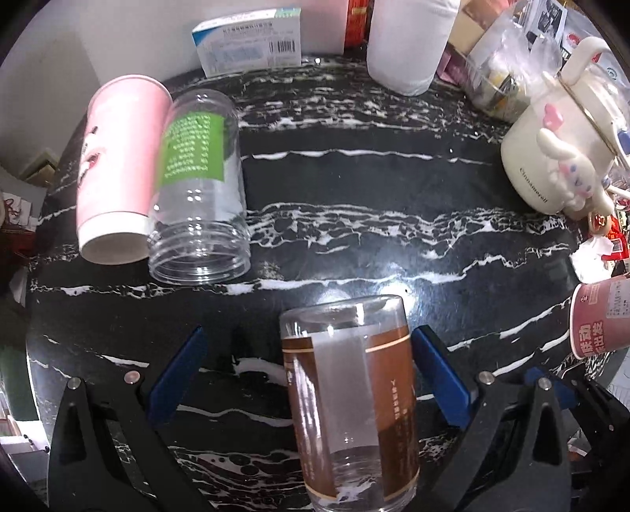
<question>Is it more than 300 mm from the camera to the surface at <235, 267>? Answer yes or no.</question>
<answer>no</answer>
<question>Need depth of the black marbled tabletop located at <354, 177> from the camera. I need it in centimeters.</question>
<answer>approx. 17.2 cm</answer>
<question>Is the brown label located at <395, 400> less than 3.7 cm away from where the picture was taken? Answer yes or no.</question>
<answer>no</answer>
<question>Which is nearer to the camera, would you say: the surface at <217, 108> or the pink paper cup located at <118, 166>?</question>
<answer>the pink paper cup located at <118, 166></answer>
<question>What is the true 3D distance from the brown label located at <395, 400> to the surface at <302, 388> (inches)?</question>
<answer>approx. 1.5 in</answer>
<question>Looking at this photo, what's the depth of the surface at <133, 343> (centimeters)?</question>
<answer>approx. 13.5 cm</answer>
